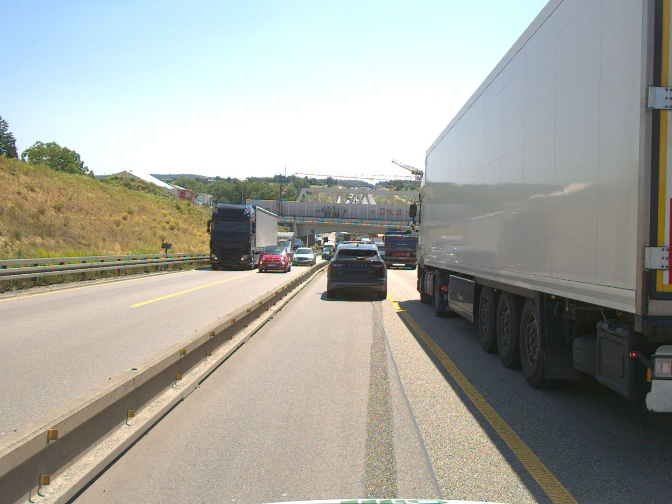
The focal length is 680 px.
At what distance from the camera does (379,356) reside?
965cm

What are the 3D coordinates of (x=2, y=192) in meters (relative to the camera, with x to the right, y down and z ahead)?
(-17.85, -3.03, 36.93)

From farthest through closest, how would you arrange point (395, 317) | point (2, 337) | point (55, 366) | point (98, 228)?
point (98, 228) → point (395, 317) → point (2, 337) → point (55, 366)

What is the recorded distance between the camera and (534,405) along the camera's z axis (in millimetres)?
6710

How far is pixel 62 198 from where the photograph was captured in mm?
45547

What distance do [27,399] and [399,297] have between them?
49.0ft

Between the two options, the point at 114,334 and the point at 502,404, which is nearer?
the point at 502,404

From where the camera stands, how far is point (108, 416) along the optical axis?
493cm

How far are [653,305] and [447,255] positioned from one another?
9499 millimetres

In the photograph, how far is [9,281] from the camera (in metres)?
20.2

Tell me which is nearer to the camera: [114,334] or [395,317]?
[114,334]

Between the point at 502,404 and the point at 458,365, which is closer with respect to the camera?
the point at 502,404

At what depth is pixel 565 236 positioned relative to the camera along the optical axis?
638 centimetres

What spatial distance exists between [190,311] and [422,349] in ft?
24.1

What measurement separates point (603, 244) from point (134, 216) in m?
56.4

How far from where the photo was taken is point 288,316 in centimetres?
1487

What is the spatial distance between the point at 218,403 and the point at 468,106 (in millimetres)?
7228

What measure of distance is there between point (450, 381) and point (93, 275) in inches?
865

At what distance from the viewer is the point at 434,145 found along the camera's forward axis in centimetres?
1630

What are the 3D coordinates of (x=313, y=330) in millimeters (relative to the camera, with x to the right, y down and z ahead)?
(-402, 1384, 12524)

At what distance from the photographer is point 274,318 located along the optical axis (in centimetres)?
1443

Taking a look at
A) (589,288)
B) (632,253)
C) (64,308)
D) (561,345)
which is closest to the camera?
(632,253)

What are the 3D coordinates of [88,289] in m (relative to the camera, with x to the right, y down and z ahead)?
(-8.09, 1.16, 22.48)
